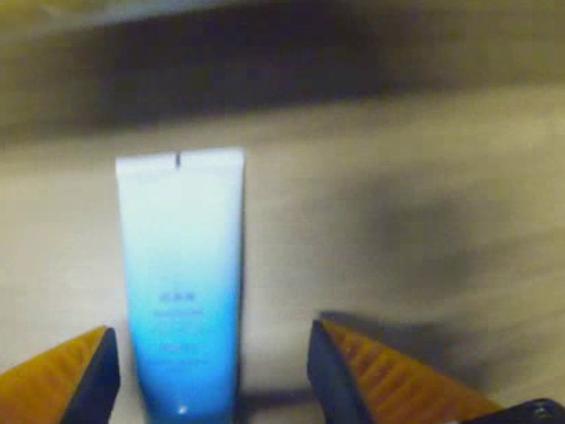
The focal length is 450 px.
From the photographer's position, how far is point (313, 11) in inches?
6.51

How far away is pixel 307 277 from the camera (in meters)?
0.16

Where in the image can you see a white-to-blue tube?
[181, 297]

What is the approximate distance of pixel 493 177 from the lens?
0.544 ft

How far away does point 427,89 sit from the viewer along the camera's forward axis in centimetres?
16.5

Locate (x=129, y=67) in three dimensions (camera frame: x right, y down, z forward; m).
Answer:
(-0.059, -0.064, 0.159)

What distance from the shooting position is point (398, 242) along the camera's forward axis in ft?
0.53

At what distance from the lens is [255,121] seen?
0.16 m

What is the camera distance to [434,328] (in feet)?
0.52

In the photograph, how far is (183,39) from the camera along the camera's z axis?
0.530 ft

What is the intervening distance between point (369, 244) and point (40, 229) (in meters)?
0.12

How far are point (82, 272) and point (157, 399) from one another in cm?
6.0

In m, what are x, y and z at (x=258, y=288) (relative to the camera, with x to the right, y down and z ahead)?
(-0.008, 0.031, 0.157)

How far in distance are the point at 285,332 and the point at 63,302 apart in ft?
0.27
